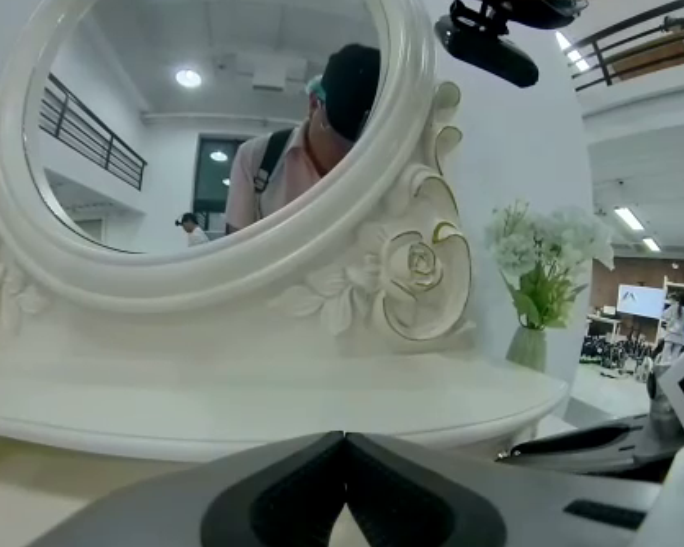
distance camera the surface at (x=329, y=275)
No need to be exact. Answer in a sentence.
The camera sees the surface at (x=329, y=275) at a depth of 9 inches.
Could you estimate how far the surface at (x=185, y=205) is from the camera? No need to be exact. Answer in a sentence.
The camera sees the surface at (x=185, y=205) at a depth of 143 inches.
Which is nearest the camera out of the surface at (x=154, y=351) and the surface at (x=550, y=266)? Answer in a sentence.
Depth-wise, of the surface at (x=154, y=351) and the surface at (x=550, y=266), the nearer is the surface at (x=154, y=351).
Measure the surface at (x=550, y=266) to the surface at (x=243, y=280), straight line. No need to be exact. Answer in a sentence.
The straight-line distance between the surface at (x=550, y=266) and the surface at (x=243, y=280) is 12 inches.
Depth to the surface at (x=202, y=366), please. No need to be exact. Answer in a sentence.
The distance from the camera to the surface at (x=202, y=366) is 8 inches.
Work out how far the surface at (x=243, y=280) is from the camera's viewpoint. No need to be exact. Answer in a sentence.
From where the picture was taken, the surface at (x=243, y=280) is about 8 inches away.
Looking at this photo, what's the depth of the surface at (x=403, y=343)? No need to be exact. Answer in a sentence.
From the viewpoint of this photo, the surface at (x=403, y=343) is 10 inches away.
